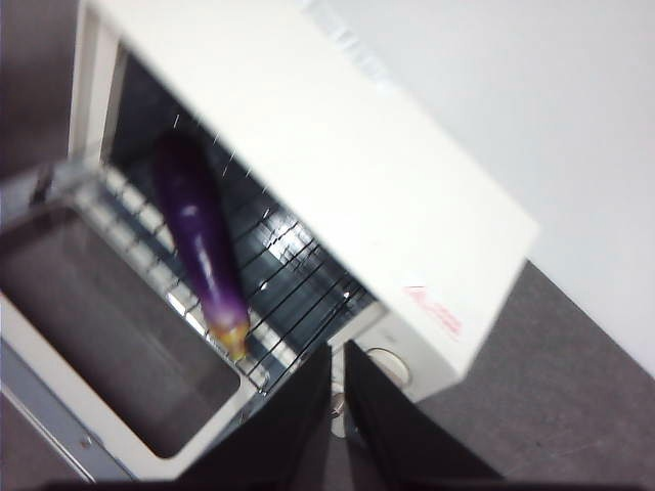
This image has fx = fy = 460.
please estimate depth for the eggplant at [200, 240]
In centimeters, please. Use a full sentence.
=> In this image, the depth of the eggplant at [200, 240] is roughly 35.4cm.
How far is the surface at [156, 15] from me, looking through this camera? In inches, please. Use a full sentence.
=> Looking through the camera, the surface at [156, 15] is about 12.8in away.
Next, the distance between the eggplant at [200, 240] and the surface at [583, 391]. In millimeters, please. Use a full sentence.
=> distance from the eggplant at [200, 240] to the surface at [583, 391] is roughly 587mm
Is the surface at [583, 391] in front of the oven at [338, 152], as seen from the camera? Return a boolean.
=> False
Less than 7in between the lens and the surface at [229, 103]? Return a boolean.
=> False
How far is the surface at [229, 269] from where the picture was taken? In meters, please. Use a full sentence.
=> The z-distance from the camera to the surface at [229, 269] is 0.361m.
